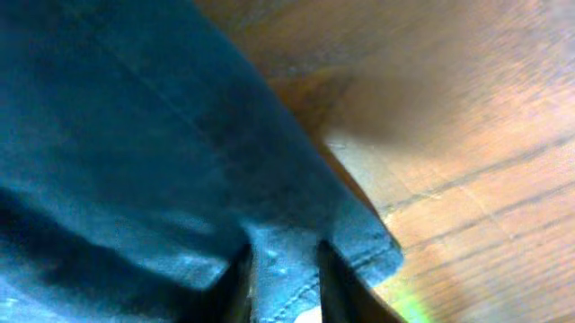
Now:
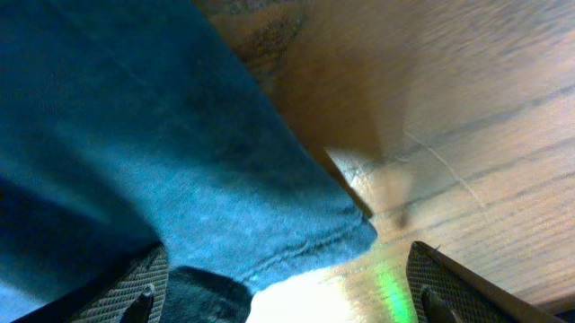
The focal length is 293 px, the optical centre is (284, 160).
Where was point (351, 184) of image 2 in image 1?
[386, 220]
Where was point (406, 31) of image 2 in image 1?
[440, 87]
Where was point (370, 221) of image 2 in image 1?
[403, 253]
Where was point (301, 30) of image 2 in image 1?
[348, 88]
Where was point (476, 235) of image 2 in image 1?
[505, 265]
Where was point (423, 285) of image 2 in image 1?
on the gripper
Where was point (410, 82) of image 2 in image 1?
[443, 129]
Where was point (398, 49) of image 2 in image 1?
[433, 102]
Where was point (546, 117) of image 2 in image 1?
[570, 155]
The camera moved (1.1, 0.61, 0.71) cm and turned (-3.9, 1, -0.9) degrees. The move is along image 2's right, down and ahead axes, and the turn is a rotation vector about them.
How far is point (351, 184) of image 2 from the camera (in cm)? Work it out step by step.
In image 1: (386, 220)
Lens distortion: small
With the camera's turn undone = (386, 220) rotated by (3.9, -1, 0.9) degrees = (378, 201)
Shift in x = 378 - 351 = 27 px
Pixels from centre = 378 - 284 = 94 px
Depth = (focal length * move right - pixels from centre * move ahead) / shift = (293 * 1.1 - 94 * 0.71) / 27 = (322.3 - 66.74) / 27 = 255.56 / 27 = 9.5 cm
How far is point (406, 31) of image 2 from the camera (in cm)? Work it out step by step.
In image 1: (440, 87)
Lens distortion: small
With the camera's turn undone = (440, 87) rotated by (3.9, -1, 0.9) degrees = (438, 69)
Shift in y = 69 - 31 = 38 px
Pixels from centre = 69 - 160 = -91 px
Depth = (focal length * move down - pixels from centre * move ahead) / shift = (293 * 0.61 - (-91) * 0.71) / 38 = (178.73 - (-64.61)) / 38 = 243.34 / 38 = 6.4 cm
